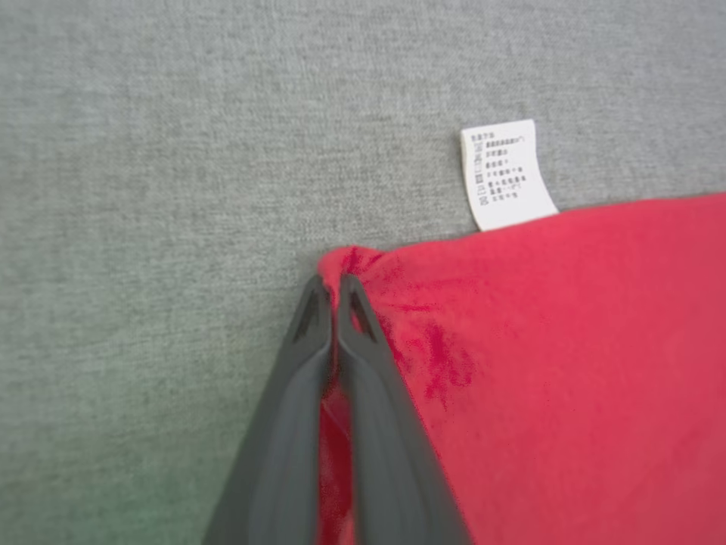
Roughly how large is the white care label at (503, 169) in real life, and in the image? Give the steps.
Real size ≈ 3.1 cm
Endpoints: (493, 125), (517, 223)
Apparent size = √((517 - 493)² + (223 - 125)²) = 101 px
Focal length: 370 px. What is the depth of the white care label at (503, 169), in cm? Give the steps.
Distance = focal length · real size / apparent size = 370 · 3.1 / 101 = 11.4 cm
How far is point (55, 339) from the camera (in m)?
0.084
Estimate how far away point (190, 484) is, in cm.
8.6
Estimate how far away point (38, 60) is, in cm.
9.0
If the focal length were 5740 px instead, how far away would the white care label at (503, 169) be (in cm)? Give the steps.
Distance = focal length · real size / apparent size = 5740 · 3.1 / 101 = 176.2 cm
